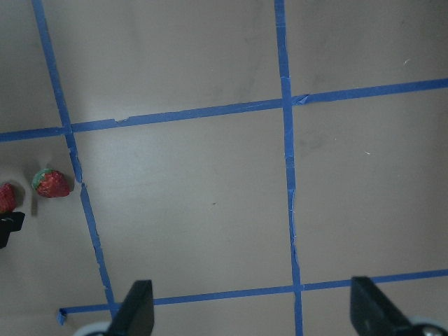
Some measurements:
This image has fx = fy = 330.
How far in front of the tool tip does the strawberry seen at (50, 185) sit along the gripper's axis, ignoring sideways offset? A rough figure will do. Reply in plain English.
Moving straight along its axis, the tool tip reaches the level of the strawberry seen at (50, 185) after 19 centimeters.

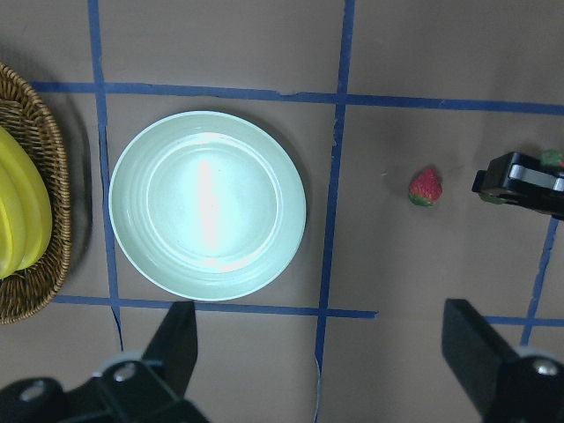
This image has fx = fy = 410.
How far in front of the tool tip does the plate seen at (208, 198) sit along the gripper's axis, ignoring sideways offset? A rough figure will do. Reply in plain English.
Moving straight along its axis, the tool tip reaches the level of the plate seen at (208, 198) after 27 centimeters.

